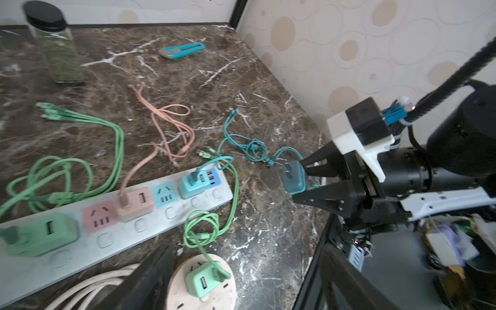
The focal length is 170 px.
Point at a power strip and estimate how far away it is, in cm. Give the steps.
Pixel: (107, 236)
Edges: (91, 197), (117, 253)
Apparent size = √((117 - 91)² + (253 - 197)²) = 62 px
Real size ≈ 8.0 cm
Distance from the camera = focal length × real size / apparent size = 170 × 8.0 / 62 = 21.9 cm
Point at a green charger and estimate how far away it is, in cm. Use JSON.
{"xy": [59, 234], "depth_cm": 17.8}
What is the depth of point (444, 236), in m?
0.60
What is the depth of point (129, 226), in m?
0.24
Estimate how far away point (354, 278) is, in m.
0.07
